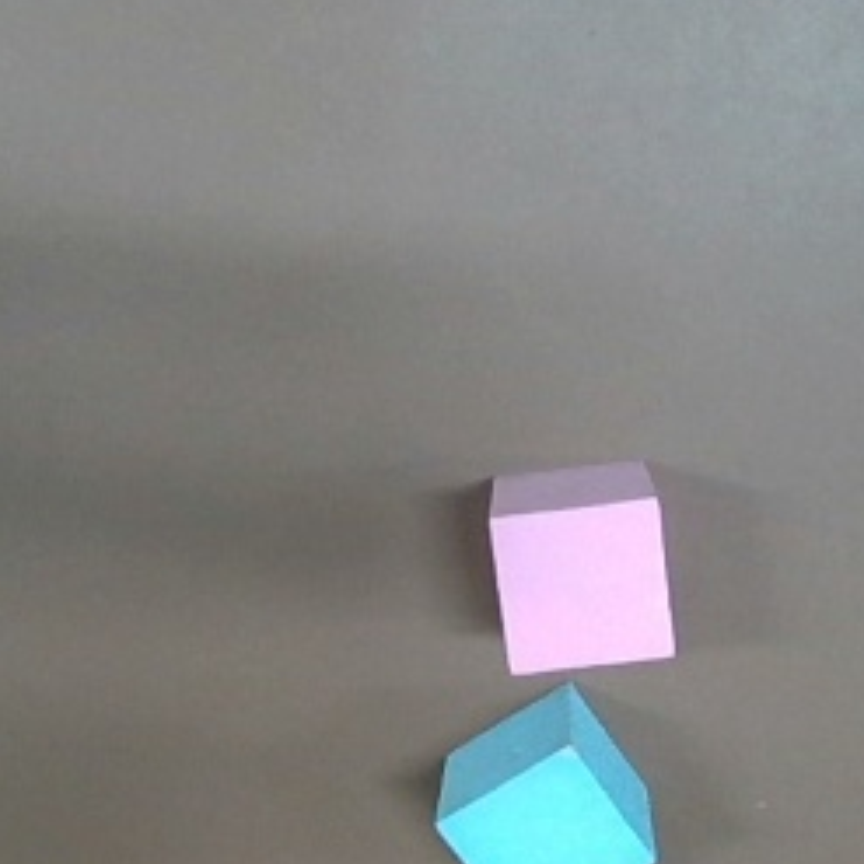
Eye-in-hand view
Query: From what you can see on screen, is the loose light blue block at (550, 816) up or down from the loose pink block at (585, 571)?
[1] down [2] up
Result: [1]
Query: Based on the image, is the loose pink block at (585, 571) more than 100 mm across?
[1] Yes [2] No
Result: [2]
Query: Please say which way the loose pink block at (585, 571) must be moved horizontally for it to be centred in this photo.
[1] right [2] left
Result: [2]
